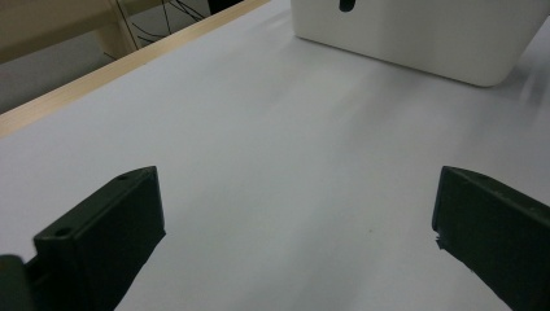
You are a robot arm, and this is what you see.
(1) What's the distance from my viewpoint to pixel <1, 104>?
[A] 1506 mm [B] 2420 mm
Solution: A
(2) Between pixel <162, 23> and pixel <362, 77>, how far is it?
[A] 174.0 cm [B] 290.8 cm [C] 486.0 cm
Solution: A
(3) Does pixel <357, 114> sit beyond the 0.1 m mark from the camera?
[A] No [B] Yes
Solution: B
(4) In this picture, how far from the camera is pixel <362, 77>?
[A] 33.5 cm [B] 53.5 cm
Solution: A
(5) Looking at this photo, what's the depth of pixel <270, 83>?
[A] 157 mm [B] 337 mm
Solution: B
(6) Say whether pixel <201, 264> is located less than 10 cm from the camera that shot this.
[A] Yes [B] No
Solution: B
